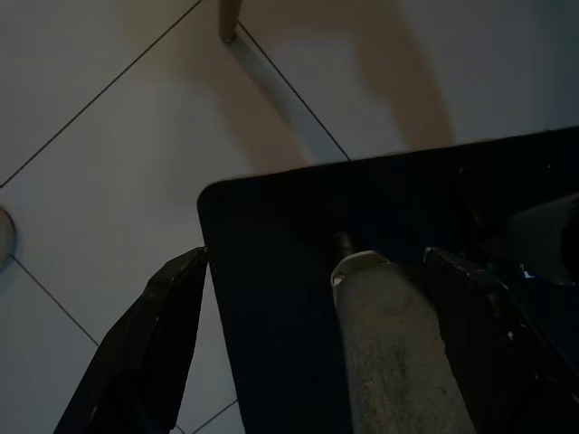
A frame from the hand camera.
At what distance from the camera does the spot at (61,164) appear?
The spot at (61,164) sits about 0.636 meters away.
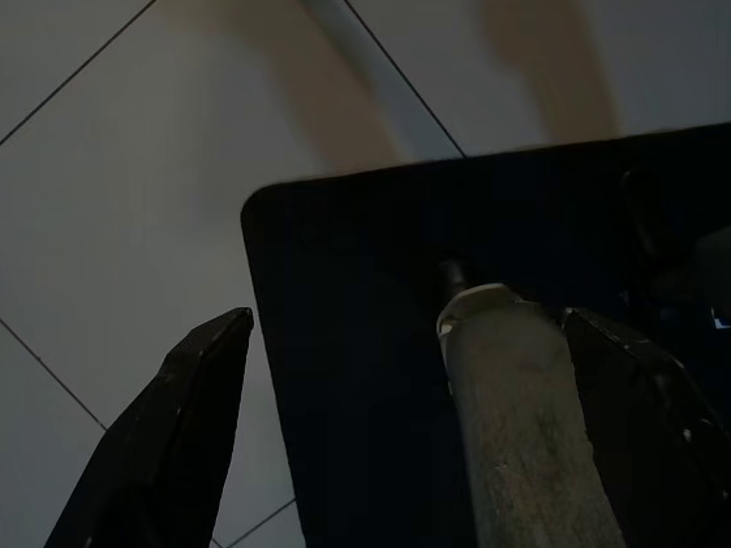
At what distance from the camera does the spot at (132,411) appear?
The spot at (132,411) sits about 0.076 meters away.
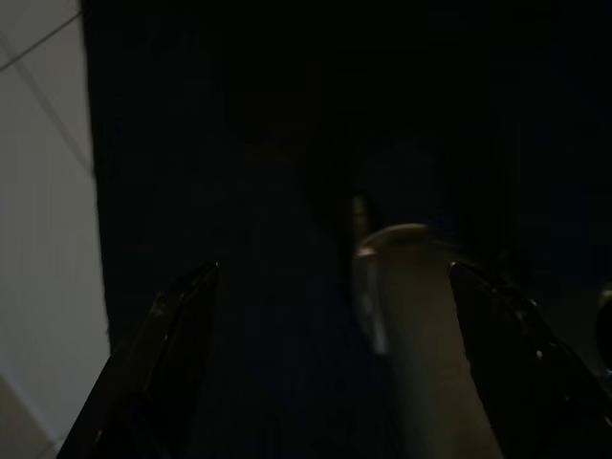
At what distance from the camera does the spot at (139,440) appear?
The spot at (139,440) sits about 0.066 meters away.
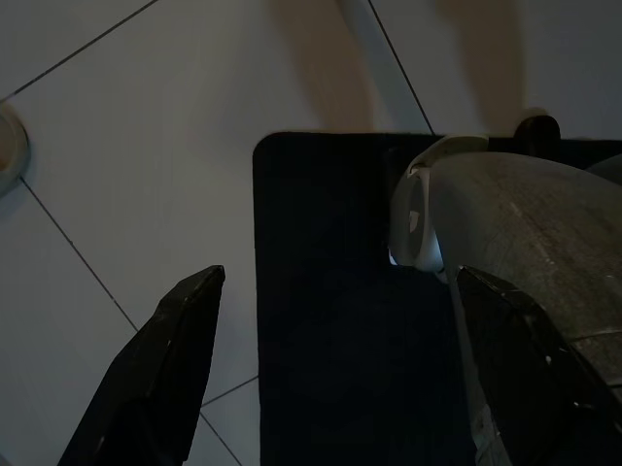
At what distance from the camera does the spot at (264,346) appear?
The spot at (264,346) sits about 0.650 meters away.
